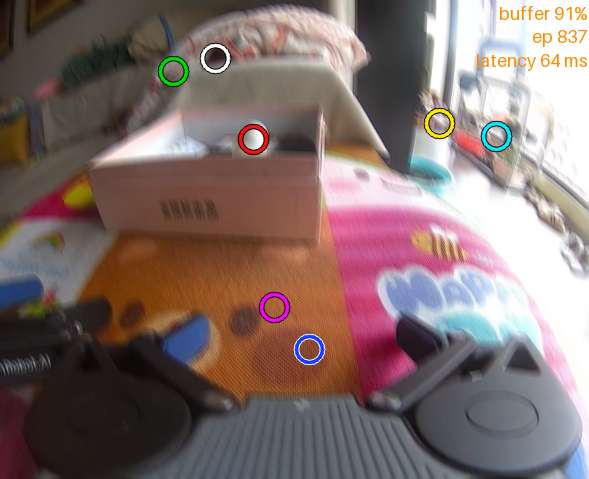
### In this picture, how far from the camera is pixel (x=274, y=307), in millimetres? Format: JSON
{"value_mm": 165}

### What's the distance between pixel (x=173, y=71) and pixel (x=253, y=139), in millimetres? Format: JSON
{"value_mm": 356}

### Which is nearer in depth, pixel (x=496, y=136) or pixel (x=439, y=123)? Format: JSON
{"value": "pixel (x=496, y=136)"}

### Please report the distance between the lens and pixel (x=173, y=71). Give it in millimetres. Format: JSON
{"value_mm": 451}

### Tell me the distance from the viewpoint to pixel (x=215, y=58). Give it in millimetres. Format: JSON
{"value_mm": 418}

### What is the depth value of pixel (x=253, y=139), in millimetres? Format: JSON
{"value_mm": 269}

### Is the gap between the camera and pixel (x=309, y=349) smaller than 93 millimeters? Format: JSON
{"value": false}

